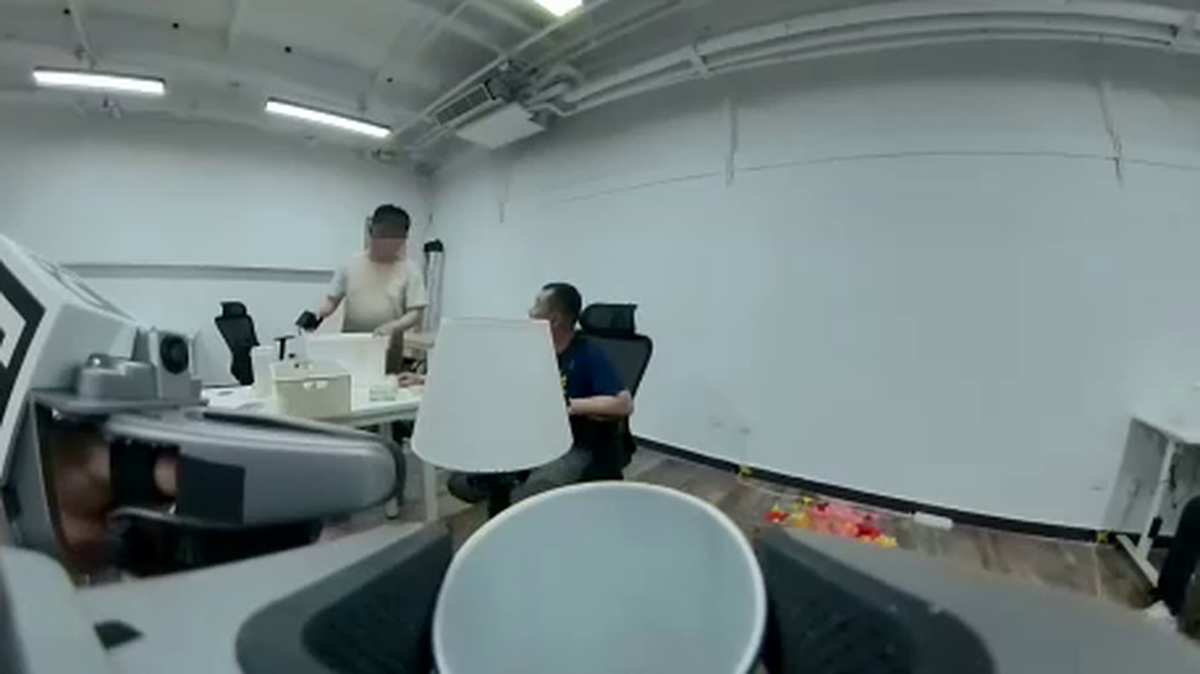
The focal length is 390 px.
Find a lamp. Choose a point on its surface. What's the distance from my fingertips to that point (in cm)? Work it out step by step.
Where the fingertips would meet: at (575, 524), depth ≈ 10.7 cm
Lamp: at (488, 397), depth ≈ 44.1 cm
Forward = object depth - fingertip depth = 44.1 - 10.7 = 33.4 cm
Right of the fingertips ≈ -12.1 cm
Down from the fingertips ≈ 1.4 cm
Distance = √(forward² + right² + down²) = √(33.4² + (-12.1)² + 1.4²) = 35.6 cm
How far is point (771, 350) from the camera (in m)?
2.49
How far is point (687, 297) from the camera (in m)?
2.85
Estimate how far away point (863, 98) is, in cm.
201.1
